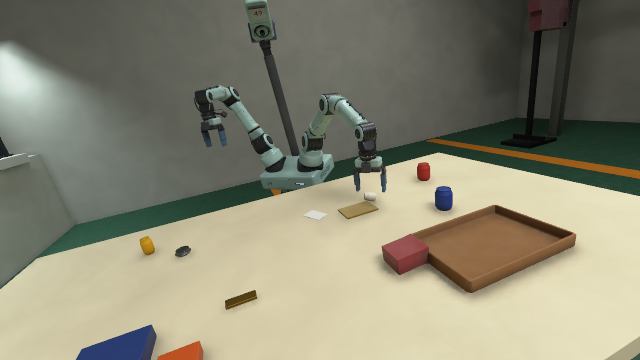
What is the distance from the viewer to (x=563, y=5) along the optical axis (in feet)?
11.742

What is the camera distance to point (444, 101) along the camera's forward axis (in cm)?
522.5

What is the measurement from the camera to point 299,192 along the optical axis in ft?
4.325

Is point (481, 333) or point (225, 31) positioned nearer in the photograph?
point (481, 333)

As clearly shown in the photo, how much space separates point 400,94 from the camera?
4.864 metres

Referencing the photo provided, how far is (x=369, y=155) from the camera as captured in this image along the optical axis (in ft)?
3.266

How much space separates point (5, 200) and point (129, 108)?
156.4 cm

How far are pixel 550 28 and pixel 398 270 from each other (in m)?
4.595

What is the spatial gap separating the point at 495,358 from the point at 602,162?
3882mm

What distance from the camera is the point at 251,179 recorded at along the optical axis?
4.342 metres

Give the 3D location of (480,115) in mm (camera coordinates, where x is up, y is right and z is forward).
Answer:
(1338, 3329, 5619)

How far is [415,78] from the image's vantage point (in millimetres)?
4885

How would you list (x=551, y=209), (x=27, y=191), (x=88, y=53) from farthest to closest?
(x=88, y=53) → (x=27, y=191) → (x=551, y=209)

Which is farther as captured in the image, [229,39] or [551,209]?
[229,39]

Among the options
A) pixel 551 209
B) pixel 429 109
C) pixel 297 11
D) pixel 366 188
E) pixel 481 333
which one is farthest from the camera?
pixel 429 109

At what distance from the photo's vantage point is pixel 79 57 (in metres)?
3.266

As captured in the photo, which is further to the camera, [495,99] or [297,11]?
[495,99]

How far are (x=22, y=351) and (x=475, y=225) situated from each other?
1.180m

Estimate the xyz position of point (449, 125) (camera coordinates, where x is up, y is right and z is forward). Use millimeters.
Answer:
(1089, 2587, 5412)

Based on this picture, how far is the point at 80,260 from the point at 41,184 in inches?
132.19

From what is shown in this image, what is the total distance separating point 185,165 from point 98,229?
1291 mm

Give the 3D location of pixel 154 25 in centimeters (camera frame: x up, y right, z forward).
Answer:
(195.7, -209.6, 343.1)

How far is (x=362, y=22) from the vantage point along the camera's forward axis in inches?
169.67
